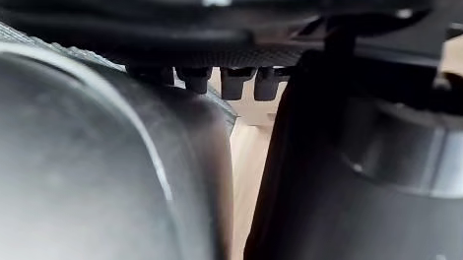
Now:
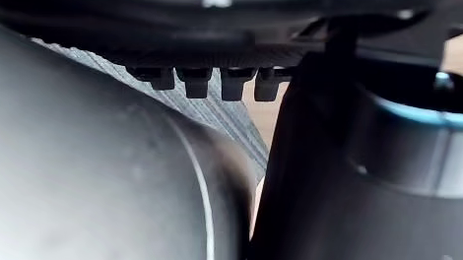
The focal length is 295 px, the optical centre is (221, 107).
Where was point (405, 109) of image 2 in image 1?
moved
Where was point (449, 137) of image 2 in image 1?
moved
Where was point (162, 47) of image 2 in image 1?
on the gripper
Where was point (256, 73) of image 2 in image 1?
on the gripper
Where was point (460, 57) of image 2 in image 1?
out of view
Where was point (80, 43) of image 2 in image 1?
on the gripper
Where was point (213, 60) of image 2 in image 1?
on the gripper
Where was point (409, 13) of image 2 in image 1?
on the gripper
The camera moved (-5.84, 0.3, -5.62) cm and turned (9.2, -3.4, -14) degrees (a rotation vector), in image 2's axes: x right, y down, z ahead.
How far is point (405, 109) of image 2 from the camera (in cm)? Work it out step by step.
Match in image 1: it moved, so can't triangulate
Estimated depth ≈ 4.4 cm
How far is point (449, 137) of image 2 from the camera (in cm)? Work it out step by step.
Match in image 1: it moved, so can't triangulate
Estimated depth ≈ 4.3 cm
